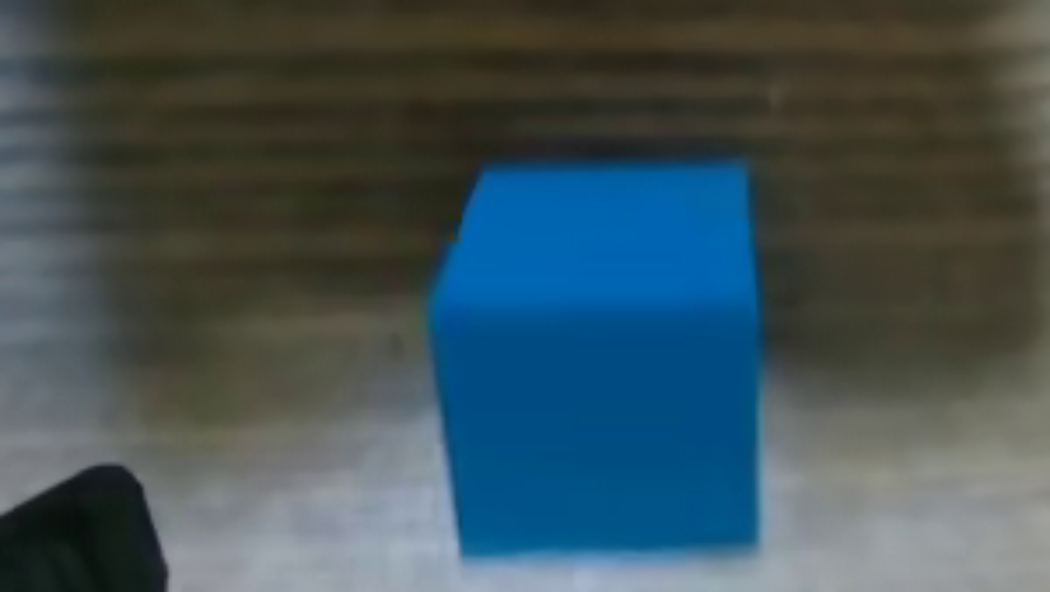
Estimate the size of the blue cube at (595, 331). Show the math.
Actual size ≈ 3.4 cm
Edges: (592, 164), (599, 546)
Size in pixels = sqrt((599 - 592)^2 + (546 - 164)^2) = 382 px
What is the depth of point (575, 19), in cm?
10.5
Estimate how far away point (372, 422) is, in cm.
12.3
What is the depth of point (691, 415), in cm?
9.1
